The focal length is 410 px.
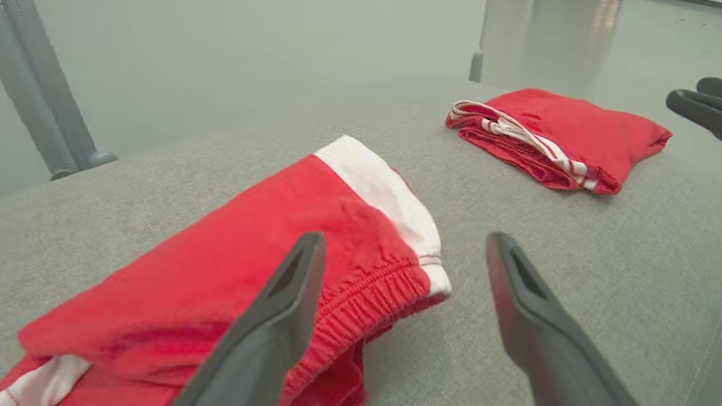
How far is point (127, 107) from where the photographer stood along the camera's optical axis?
2.227ft

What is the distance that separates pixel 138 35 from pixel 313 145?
1.393 feet

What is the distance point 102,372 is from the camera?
0.573ft

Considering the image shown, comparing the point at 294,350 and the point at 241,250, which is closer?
the point at 294,350

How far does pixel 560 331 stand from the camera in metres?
0.071

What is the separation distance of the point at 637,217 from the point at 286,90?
2.272 feet

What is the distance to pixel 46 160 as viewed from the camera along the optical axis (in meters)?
0.632

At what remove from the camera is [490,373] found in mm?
213

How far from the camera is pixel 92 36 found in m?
0.607

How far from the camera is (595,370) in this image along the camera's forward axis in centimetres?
6.3

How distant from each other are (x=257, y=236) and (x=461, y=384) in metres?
0.132

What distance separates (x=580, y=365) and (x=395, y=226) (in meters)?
0.122

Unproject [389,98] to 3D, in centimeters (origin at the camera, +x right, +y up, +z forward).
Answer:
(3.6, 13.3, 51.8)

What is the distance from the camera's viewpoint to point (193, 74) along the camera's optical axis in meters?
0.720

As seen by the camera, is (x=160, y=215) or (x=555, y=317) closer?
(x=555, y=317)

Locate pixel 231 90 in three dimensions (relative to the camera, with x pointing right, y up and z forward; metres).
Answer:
(-0.237, 0.208, 0.775)

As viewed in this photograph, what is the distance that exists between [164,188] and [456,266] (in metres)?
0.247

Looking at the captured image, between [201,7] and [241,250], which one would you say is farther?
[201,7]

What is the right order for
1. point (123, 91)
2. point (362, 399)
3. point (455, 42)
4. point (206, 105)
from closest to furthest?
point (362, 399) → point (123, 91) → point (206, 105) → point (455, 42)

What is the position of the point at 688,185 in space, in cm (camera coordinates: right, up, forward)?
(32.9, 1.8, 37.5)

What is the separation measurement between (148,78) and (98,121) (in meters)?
0.103

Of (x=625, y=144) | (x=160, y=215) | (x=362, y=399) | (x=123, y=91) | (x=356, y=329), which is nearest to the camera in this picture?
(x=356, y=329)

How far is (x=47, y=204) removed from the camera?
34.2 cm
